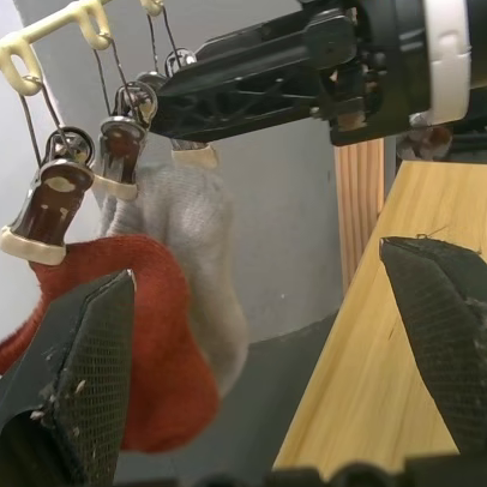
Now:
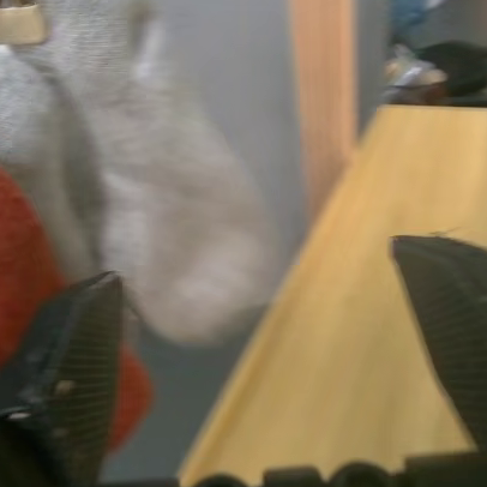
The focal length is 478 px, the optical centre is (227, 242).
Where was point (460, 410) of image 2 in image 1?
on the gripper
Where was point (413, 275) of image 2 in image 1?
on the gripper
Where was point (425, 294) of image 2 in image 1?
on the gripper
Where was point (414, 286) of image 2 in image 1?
on the gripper
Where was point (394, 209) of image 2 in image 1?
hidden
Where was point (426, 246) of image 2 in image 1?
on the gripper
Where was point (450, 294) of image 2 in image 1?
on the gripper
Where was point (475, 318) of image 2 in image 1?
on the gripper
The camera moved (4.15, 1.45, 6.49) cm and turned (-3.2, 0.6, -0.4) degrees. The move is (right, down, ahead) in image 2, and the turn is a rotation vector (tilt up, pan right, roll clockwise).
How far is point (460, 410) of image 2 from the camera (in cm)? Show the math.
Match in image 1: it moves with the camera, so can't triangulate
Depth ≈ 8.1 cm
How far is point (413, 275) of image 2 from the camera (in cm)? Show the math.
Match in image 1: it moves with the camera, so can't triangulate
Depth ≈ 9.8 cm
